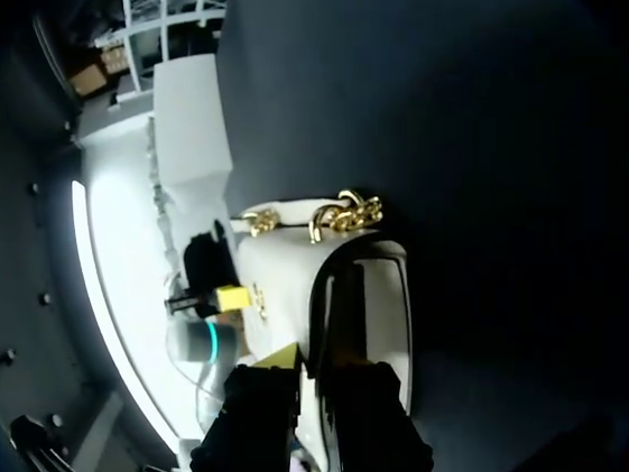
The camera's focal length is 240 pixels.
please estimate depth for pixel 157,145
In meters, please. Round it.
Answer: It's about 0.36 meters away.
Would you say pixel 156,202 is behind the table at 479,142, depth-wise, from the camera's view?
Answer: yes
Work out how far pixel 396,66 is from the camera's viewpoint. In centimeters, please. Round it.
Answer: Looks like 8 centimeters.
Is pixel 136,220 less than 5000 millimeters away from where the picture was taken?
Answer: yes
